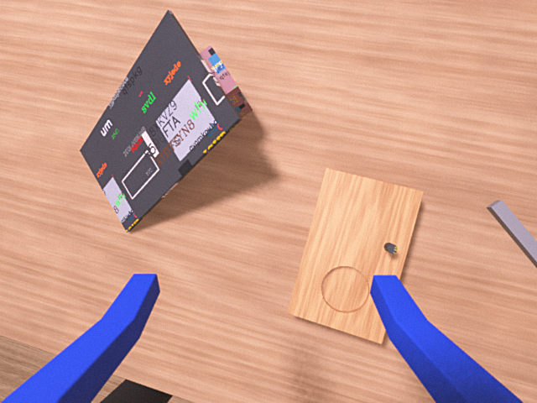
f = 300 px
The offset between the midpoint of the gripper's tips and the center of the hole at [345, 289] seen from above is 0.06 metres.
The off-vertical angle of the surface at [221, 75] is 90°.
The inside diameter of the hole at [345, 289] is 0.04 metres.
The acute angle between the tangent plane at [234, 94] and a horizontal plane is 89°.
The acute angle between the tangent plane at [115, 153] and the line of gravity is 66°.
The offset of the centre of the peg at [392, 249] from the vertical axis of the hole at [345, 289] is 0.05 metres.
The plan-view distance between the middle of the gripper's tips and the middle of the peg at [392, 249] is 0.08 metres.
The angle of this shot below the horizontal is 81°.
